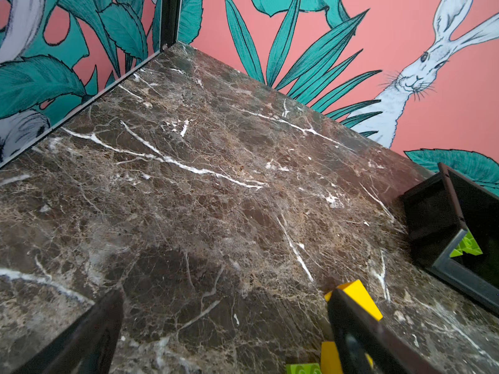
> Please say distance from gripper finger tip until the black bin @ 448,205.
~40.1 centimeters
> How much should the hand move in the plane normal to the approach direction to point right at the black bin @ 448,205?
33.9 centimeters to the right, 8.4 centimeters down
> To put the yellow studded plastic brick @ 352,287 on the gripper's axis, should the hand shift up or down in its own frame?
down
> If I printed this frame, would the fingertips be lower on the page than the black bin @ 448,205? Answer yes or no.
yes
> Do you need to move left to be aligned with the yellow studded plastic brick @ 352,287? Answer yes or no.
no
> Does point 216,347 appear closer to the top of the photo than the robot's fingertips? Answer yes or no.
no
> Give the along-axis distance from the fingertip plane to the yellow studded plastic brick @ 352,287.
~9.6 centimeters
